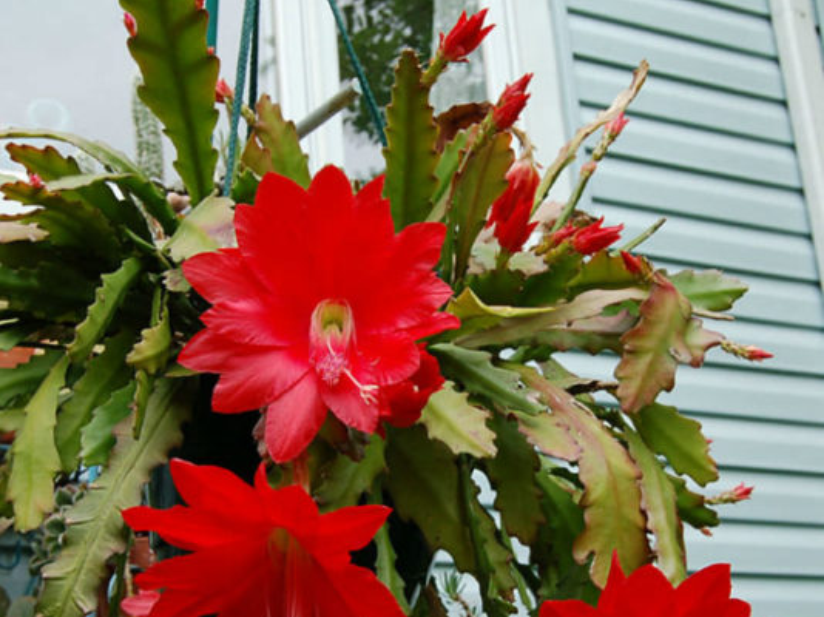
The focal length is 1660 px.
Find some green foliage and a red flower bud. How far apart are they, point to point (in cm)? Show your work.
Green foliage: at (104, 523), depth ≈ 85.1 cm
Red flower bud: at (514, 207), depth ≈ 92.0 cm
Gap in the image plane ≈ 27.7 cm
Depth gap = 92.0 - 85.1 = 6.9 cm
Straight-line distance = √(gap in the image plane² + depth gap²) = √(27.7² + 6.9²) = 28.5 cm
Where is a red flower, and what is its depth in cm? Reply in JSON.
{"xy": [270, 580], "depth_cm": 78.8}
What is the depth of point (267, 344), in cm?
78.0
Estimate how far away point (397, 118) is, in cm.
90.5
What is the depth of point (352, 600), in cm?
75.8
